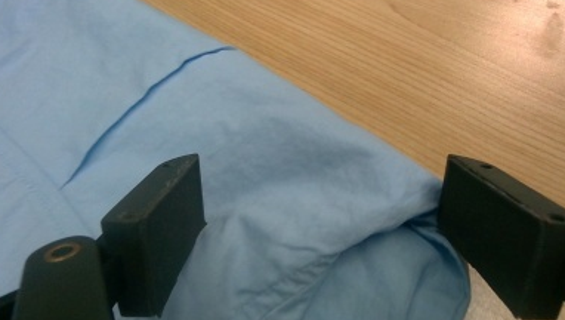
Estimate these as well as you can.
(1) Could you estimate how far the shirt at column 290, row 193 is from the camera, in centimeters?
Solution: around 9.4 cm
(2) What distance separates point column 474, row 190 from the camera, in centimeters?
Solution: around 7.5 cm
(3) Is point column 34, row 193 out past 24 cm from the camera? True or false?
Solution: false
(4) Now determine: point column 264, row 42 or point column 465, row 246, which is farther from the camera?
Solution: point column 264, row 42
